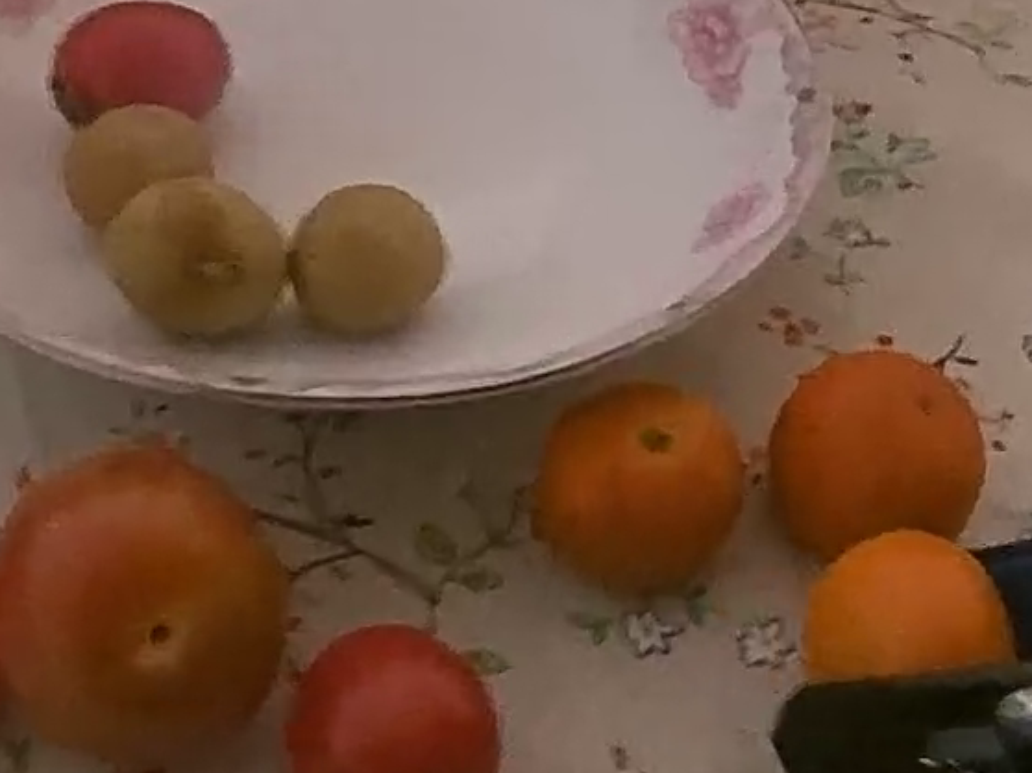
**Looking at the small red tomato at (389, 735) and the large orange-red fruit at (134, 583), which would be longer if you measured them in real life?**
The large orange-red fruit

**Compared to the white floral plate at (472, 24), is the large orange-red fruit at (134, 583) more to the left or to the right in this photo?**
Left

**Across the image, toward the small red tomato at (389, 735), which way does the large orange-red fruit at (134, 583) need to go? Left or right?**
Right

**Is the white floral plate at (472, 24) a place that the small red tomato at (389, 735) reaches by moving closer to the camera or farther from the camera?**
Farther

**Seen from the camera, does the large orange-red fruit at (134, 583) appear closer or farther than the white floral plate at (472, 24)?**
Closer

